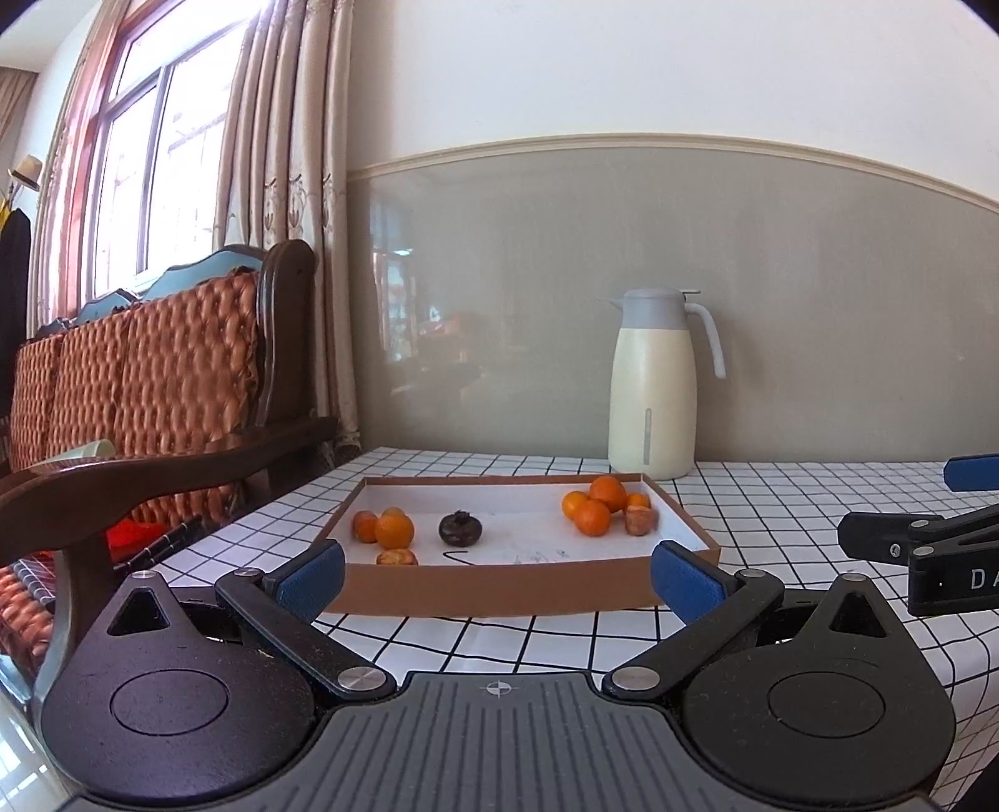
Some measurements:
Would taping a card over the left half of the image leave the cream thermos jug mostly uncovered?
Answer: yes
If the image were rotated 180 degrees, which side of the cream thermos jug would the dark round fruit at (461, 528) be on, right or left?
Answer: right
